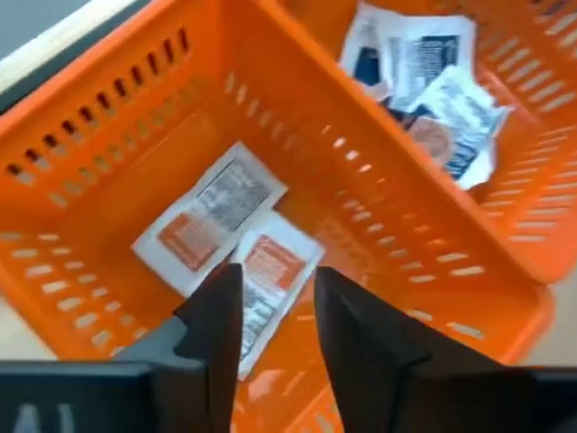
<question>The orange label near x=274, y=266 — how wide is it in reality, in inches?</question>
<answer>Close to 0.8 inches.</answer>
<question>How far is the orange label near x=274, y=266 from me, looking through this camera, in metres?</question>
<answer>It's 0.159 metres away.</answer>
